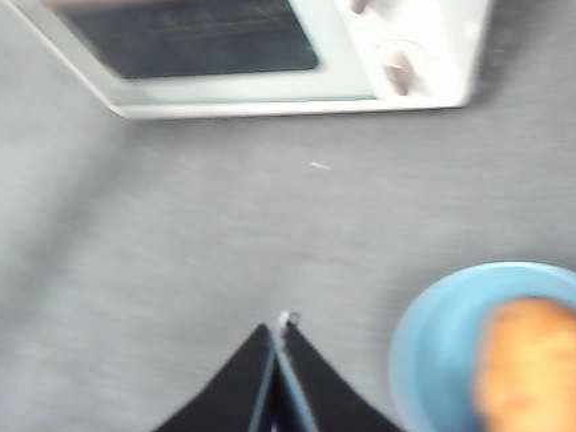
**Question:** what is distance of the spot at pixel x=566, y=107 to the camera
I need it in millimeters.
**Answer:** About 439 millimeters.

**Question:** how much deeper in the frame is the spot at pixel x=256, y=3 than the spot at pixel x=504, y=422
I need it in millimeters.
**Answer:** Roughly 115 millimeters farther from the camera.

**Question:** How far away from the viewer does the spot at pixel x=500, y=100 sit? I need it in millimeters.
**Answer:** It's 465 millimeters away.

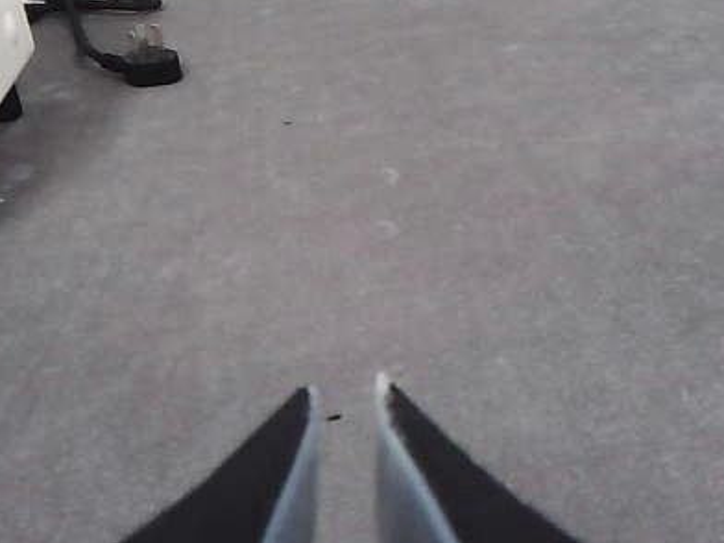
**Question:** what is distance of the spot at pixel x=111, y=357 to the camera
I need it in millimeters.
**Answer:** About 322 millimeters.

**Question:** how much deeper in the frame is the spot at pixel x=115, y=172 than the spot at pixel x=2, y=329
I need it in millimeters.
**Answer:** Roughly 107 millimeters farther from the camera.

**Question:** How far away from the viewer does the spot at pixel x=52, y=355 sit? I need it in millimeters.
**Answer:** It's 324 millimeters away.

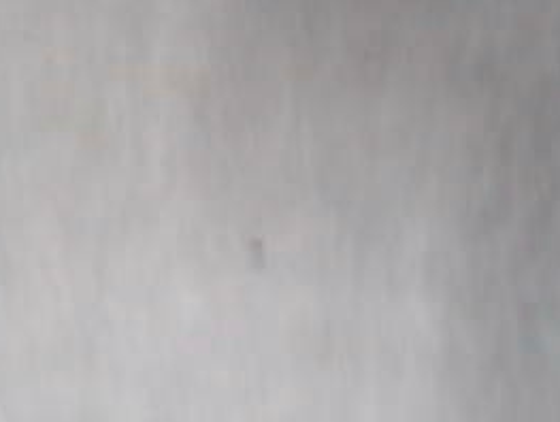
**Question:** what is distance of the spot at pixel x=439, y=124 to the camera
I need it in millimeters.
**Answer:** About 393 millimeters.

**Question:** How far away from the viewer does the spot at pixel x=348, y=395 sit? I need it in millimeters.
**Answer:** It's 370 millimeters away.

